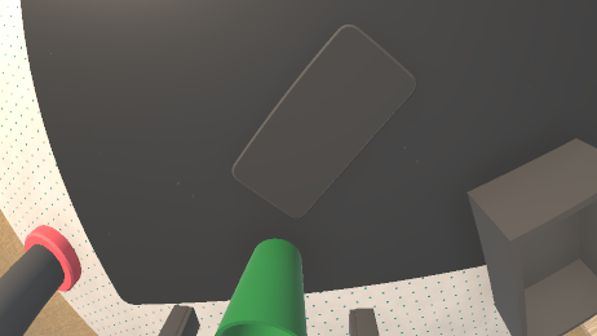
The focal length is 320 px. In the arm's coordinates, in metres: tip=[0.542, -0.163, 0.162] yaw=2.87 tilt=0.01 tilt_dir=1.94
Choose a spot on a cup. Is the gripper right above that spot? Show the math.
Cup: at (266, 304)
Where the gripper would land: (294, 183)
Gap right in the image ≈ -0.016 m
Gap up in the image ≈ -0.049 m
Image right, in the arm's axes = (cos(yaw), sin(yaw)) = (cos(2.87), sin(2.87)) = (-0.963, 0.268)
Image up, in the arm's axes = (-sin(yaw), cos(yaw)) = (-0.268, -0.963)
Move = gap right × image right + gap up × image up = -0.016 × (-0.963, 0.268) + (-0.049) × (-0.268, -0.963) = (0.029, 0.043) m
Goal = tip + move = (0.542, -0.163) + (0.029, 0.043) = (0.571, -0.120) m
Distance to move = √(0.029² + 0.043²) = 0.052 m
Lined up (within 0.02 m)? 0.052 ≥ 0.02, so no
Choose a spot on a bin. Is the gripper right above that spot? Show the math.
Bin: at (564, 253)
Where the gripper would land: (294, 183)
Gap right in the image ≈ 0.309 m
Gap up in the image ≈ -0.096 m
Image right, in the arm's axes = (cos(yaw), sin(yaw)) = (cos(2.87), sin(2.87)) = (-0.963, 0.268)
Image up, in the arm's axes = (-sin(yaw), cos(yaw)) = (-0.268, -0.963)
Move = gap right × image right + gap up × image up = 0.309 × (-0.963, 0.268) + (-0.096) × (-0.268, -0.963) = (-0.272, 0.175) m
Goal = tip + move = (0.542, -0.163) + (-0.272, 0.175) = (0.270, 0.012) m
Distance to move = √((-0.272)² + 0.175²) = 0.323 m
Lined up (within 0.02 m)? 0.323 ≥ 0.02, so no
